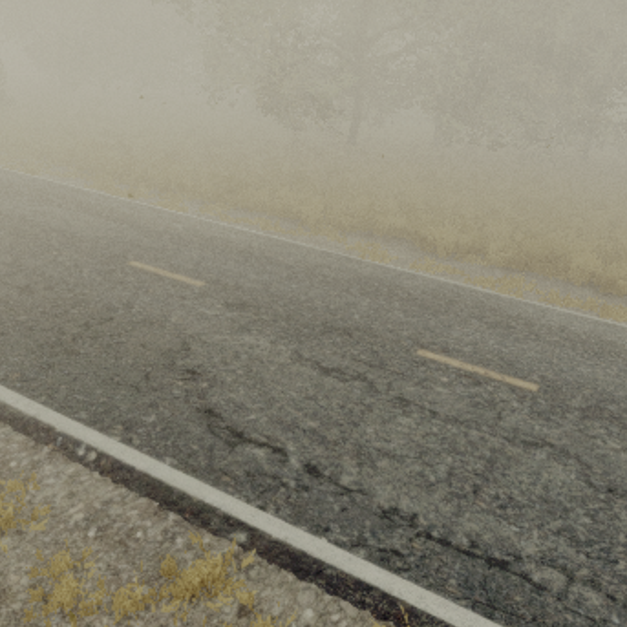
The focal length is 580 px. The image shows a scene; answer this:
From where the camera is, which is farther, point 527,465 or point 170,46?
point 170,46

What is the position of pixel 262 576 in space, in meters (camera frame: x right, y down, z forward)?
(-0.38, 1.96, 4.23)

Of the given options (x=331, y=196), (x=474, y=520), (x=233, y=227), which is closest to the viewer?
(x=474, y=520)

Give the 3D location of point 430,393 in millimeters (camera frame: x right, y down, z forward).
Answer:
(1318, 926, 6587)

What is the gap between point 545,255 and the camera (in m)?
12.8

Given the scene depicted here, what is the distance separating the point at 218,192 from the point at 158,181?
1728 mm

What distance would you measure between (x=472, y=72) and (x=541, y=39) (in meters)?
2.95

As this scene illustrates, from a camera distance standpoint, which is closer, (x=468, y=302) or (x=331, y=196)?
(x=468, y=302)

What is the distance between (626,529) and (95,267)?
309 inches

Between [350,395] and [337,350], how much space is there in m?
1.09

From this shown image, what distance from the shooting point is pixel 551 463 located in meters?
5.58

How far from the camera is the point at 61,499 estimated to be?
15.6 feet

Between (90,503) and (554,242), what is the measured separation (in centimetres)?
1098

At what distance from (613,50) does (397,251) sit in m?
20.4

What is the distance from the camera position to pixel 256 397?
6.19 metres

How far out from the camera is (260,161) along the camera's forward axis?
20667 mm

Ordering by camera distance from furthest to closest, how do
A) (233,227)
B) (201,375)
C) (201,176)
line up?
1. (201,176)
2. (233,227)
3. (201,375)

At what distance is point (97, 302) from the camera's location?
7.99 metres

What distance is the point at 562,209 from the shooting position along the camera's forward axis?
18.0 metres

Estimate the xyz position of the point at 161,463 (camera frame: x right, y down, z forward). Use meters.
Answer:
(-1.35, 1.35, 5.12)

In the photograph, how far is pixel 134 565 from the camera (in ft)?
13.9

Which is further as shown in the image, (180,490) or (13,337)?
(13,337)
